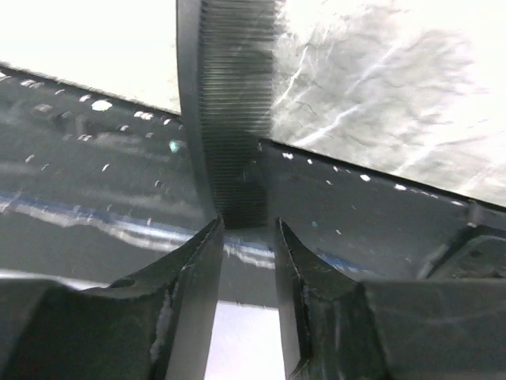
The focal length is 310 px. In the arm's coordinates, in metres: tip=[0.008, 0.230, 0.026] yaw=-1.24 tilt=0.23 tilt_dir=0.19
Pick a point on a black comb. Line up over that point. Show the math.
Black comb: pixel (225, 36)
Spot straight below the gripper: (248, 210)
Error right in the picture ≈ -0.006 m
Error up in the picture ≈ 0.081 m
Picture right, in the arm's axes = (cos(yaw), sin(yaw)) = (cos(-1.24), sin(-1.24)) = (0.325, -0.946)
Picture up, in the arm's axes = (-sin(yaw), cos(yaw)) = (0.946, 0.325)
Move = error right · picture right + error up · picture up = -0.006 · (0.325, -0.946) + 0.081 · (0.946, 0.325) = (0.075, 0.032) m
New position = tip + move = (0.008, 0.230) + (0.075, 0.032) = (0.083, 0.262) m
Length of the move = √(0.075² + 0.032²) = 0.082 m
Lined up already (within 0.02 m)? 0.082 ≥ 0.02, so no
